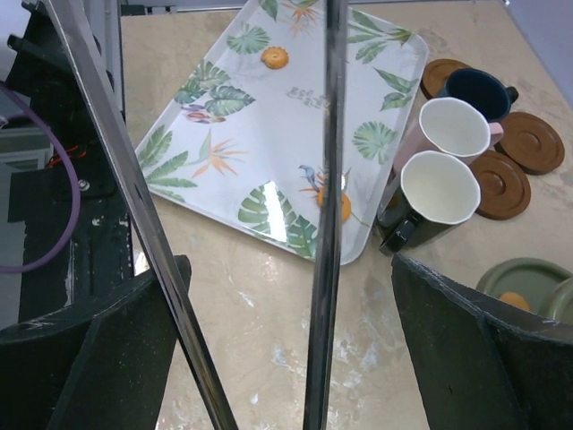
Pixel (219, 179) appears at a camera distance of 44.6 cm.
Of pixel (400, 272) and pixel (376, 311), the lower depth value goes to pixel (400, 272).
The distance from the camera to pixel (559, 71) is 62.5 cm.
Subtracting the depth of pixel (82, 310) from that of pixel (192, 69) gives 43.6 cm.
